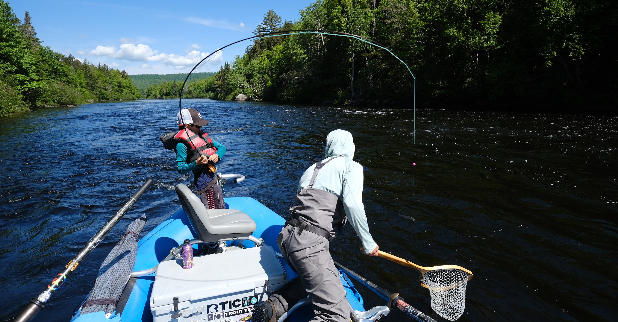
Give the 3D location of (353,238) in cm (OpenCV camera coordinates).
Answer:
(74, 128, 550)

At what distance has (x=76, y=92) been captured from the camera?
46594 millimetres

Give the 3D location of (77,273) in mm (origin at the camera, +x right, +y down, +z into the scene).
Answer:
(-3301, 1605, 4742)

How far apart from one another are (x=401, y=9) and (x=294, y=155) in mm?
20823

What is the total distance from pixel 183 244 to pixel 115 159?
1055 centimetres

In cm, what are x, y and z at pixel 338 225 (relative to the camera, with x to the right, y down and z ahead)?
(26, 55, 285)

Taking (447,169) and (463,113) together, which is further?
(463,113)

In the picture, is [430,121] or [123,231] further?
[430,121]

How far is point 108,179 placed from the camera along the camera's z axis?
30.9 ft

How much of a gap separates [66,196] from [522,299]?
30.7ft

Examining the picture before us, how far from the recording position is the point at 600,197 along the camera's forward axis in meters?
6.45

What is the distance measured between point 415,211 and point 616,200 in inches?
150

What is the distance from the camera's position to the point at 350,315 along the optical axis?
8.78 ft

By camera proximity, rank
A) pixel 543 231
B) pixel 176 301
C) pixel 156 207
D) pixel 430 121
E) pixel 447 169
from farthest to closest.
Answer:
pixel 430 121
pixel 447 169
pixel 156 207
pixel 543 231
pixel 176 301

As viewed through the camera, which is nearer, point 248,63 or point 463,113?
point 463,113

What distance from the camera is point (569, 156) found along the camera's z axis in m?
9.30

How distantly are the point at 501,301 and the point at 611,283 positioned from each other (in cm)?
148

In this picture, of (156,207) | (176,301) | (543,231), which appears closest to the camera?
(176,301)

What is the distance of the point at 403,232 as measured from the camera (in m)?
5.60

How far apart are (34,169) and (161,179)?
4.66m

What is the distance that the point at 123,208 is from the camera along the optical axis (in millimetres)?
3070

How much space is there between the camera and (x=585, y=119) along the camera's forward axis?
14.9 meters

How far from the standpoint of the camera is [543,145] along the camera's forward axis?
35.2ft
